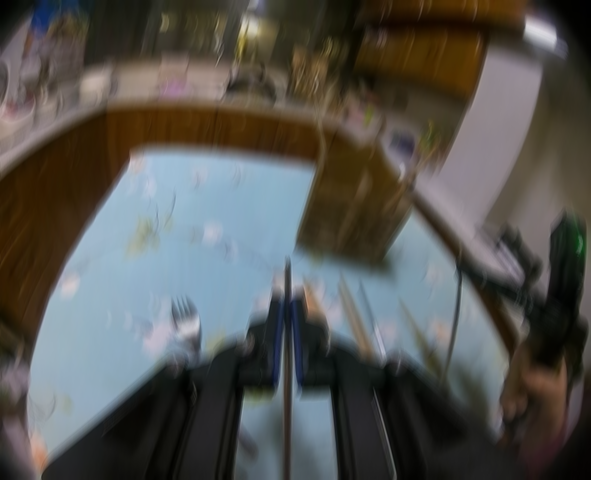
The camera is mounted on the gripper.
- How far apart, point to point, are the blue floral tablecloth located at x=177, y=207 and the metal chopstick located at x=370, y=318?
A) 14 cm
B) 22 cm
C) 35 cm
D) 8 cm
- C
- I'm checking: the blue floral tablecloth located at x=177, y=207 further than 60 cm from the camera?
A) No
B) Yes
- A
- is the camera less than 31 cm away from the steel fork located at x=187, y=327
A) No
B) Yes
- B
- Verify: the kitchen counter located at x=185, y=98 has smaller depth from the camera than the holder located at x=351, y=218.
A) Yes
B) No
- B
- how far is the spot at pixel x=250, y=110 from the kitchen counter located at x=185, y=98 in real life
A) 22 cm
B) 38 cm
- B
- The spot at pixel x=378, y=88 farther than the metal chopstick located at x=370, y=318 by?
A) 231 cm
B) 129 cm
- B
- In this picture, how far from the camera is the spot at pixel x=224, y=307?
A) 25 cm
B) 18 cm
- A
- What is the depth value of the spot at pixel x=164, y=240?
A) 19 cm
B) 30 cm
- B
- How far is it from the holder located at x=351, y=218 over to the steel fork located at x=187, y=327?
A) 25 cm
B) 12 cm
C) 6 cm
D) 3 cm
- A
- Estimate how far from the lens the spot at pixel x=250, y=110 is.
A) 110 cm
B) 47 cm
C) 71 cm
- A
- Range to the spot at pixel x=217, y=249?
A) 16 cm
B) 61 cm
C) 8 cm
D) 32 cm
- D
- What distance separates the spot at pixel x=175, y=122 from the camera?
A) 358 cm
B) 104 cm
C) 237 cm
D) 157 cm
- B
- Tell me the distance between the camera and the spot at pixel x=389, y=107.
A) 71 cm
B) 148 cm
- B
